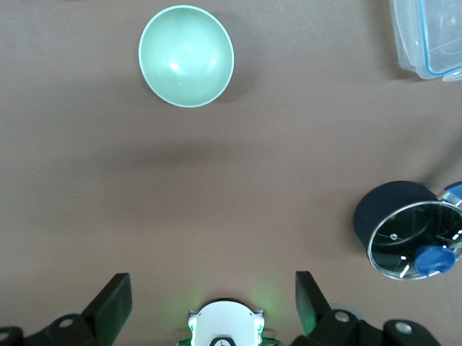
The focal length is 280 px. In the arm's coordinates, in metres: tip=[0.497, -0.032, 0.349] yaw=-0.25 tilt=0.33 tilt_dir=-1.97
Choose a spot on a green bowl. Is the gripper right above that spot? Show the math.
Green bowl: at (185, 53)
Where the gripper would land: (234, 121)
Offset right in the picture ≈ -0.075 m
Offset up in the picture ≈ 0.111 m
Picture right, in the arm's axes = (cos(yaw), sin(yaw)) = (cos(-0.25), sin(-0.25)) = (0.969, -0.247)
Picture up, in the arm's axes = (-sin(yaw), cos(yaw)) = (0.247, 0.969)
Move = offset right * picture right + offset up * picture up = -0.075 * (0.969, -0.247) + 0.111 * (0.247, 0.969) = (-0.045, 0.126) m
Goal = tip + move = (0.497, -0.032) + (-0.045, 0.126) = (0.452, 0.094) m
Length of the move = sqrt((-0.045)^2 + 0.126^2) = 0.134 m
Lined up (within 0.02 m)? 0.134 >= 0.02, so no
